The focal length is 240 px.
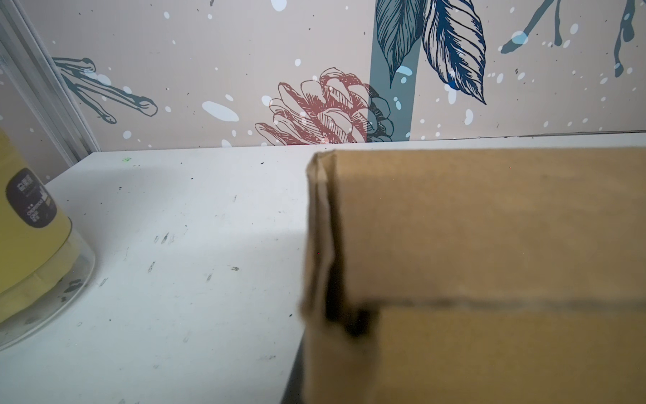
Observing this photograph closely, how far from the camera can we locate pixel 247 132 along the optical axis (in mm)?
470

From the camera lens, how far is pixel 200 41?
0.39m

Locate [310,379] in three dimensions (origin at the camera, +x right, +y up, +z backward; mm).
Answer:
(-4, -48, -72)

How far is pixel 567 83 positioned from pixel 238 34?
59.9 centimetres

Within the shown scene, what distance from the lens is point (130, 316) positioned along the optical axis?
20.0cm

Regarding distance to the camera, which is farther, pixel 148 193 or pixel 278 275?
pixel 148 193

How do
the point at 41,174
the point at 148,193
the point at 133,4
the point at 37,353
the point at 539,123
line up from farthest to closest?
the point at 539,123
the point at 41,174
the point at 133,4
the point at 148,193
the point at 37,353

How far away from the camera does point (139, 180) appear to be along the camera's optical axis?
1.179 ft

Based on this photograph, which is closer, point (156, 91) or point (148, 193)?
point (148, 193)

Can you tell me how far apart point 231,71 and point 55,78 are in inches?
11.39

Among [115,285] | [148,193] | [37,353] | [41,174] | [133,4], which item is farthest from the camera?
[41,174]

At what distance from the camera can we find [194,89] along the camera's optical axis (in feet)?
1.40

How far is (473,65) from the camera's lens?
428 millimetres

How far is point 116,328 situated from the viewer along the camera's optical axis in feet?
0.63

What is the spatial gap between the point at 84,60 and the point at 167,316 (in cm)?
45.0

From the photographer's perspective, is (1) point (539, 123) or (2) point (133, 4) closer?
(2) point (133, 4)

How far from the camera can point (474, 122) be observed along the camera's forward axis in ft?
1.57

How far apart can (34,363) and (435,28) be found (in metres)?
0.59

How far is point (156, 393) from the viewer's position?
0.16 m

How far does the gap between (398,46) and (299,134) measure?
22.5cm

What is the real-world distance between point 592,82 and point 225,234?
681mm

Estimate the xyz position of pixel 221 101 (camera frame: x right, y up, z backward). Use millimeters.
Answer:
(-187, 173, -439)

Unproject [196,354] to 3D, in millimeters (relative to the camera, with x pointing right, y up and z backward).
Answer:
(-92, -104, -178)
